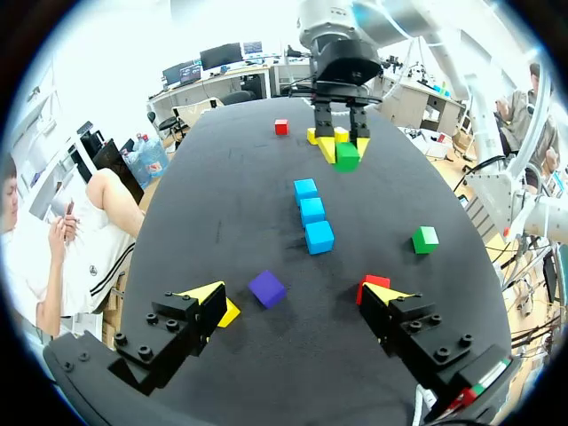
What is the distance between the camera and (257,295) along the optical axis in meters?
0.187

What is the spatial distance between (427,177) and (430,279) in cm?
24.8

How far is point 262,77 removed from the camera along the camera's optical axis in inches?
72.69

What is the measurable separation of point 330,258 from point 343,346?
11.7cm

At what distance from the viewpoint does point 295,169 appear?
355 mm

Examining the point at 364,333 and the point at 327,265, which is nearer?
the point at 364,333

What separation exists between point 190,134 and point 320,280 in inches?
23.00

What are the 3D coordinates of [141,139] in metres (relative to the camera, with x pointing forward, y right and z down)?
(1.378, -1.615, -0.829)

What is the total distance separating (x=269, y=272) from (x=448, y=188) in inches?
16.86

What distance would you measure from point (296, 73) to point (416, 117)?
1.803 meters

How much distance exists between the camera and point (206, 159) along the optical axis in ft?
1.310

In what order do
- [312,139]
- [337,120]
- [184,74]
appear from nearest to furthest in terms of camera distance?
[312,139]
[337,120]
[184,74]

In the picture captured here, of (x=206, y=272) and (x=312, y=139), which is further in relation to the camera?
(x=312, y=139)

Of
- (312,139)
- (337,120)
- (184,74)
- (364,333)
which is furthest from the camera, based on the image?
(184,74)

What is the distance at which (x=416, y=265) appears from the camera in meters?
0.224

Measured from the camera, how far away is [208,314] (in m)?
0.076

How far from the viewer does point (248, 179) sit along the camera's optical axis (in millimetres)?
343

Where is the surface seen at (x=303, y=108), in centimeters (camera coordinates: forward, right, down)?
(56.5, 3.6, -37.3)

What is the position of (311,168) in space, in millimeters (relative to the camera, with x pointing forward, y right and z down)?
(358, 38, -97)

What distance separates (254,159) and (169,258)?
0.860 ft

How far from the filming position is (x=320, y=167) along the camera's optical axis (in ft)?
1.175

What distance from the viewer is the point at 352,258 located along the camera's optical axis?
240 mm

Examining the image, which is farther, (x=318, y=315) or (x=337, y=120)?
(x=337, y=120)
